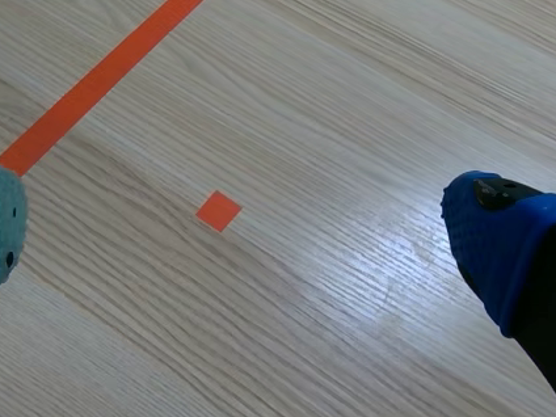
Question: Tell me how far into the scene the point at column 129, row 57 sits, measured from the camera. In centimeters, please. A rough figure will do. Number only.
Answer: 34

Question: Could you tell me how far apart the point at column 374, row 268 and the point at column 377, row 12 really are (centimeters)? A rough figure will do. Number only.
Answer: 20

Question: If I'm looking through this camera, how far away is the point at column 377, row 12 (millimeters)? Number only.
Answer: 374

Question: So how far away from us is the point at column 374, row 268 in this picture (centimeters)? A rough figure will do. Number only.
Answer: 30

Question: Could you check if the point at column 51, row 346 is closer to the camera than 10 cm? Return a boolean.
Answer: false

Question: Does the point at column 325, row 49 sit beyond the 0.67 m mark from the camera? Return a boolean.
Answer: false

